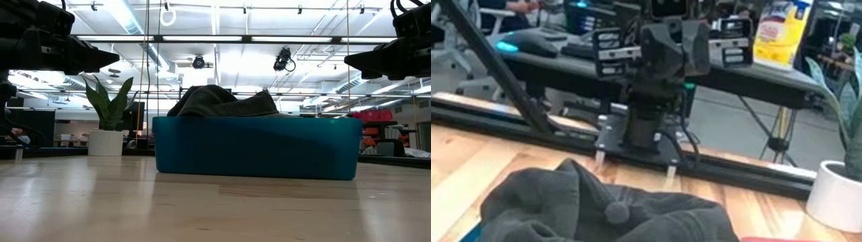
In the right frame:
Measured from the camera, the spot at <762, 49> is 122.3 centimetres away.
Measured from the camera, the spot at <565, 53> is 118.3 centimetres away.
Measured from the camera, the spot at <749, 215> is 66.0 centimetres away.
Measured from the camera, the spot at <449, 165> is 61.6 centimetres away.
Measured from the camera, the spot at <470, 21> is 73.1 centimetres away.
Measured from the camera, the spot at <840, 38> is 470.0 centimetres away.
